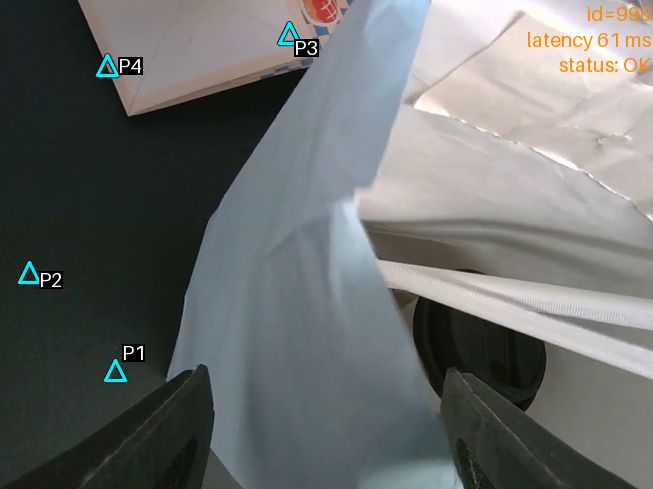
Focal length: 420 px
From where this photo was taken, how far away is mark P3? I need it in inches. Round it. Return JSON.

{"estimate_in": 12}

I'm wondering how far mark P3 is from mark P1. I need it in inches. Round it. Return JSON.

{"estimate_in": 11}

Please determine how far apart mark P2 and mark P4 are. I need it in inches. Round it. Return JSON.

{"estimate_in": 6}

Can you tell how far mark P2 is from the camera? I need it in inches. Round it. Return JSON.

{"estimate_in": 10}

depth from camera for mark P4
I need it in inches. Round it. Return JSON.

{"estimate_in": 11}

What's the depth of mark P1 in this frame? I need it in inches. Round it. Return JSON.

{"estimate_in": 10}

